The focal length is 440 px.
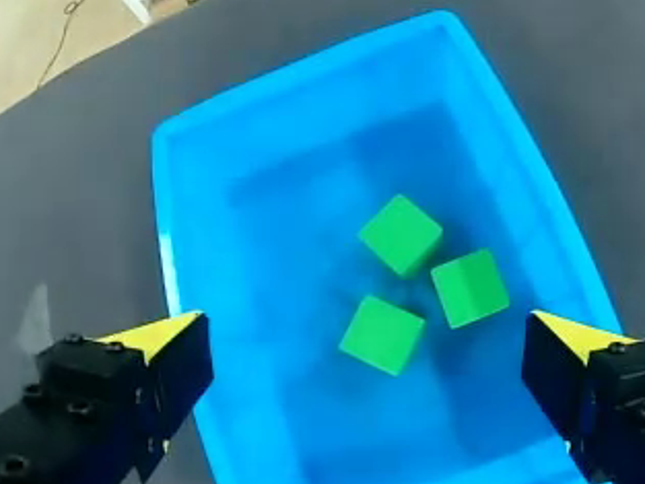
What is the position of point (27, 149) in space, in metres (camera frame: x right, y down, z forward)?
(-0.311, -0.079, 0.372)

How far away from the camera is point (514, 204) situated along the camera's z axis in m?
0.20

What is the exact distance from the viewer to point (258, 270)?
0.836ft

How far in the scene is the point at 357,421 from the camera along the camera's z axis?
0.22m

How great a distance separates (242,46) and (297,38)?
0.05m

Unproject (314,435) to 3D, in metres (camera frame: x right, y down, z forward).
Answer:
(-0.007, 0.107, 0.224)

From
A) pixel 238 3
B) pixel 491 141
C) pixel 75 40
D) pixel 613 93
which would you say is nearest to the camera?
pixel 491 141

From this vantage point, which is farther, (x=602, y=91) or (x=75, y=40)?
(x=75, y=40)

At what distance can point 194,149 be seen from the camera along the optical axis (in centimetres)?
23.0

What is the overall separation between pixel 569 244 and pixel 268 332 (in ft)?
0.54

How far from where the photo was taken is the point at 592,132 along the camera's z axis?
218 mm

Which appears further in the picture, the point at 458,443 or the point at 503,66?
the point at 503,66

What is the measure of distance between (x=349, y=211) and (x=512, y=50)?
0.15 meters

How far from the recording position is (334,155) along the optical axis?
257mm

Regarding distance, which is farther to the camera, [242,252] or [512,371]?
[242,252]

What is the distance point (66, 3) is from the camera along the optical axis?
1.72 metres

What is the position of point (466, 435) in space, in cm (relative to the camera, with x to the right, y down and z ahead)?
(6.9, 10.2, 20.0)

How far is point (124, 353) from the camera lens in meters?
0.08

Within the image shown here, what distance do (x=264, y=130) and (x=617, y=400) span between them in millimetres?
211

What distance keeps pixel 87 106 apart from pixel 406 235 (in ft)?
1.07

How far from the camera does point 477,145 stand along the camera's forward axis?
0.22 metres

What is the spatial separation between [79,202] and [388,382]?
0.911ft

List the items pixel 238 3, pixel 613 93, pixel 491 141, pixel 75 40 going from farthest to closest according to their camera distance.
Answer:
pixel 75 40 > pixel 238 3 > pixel 613 93 > pixel 491 141
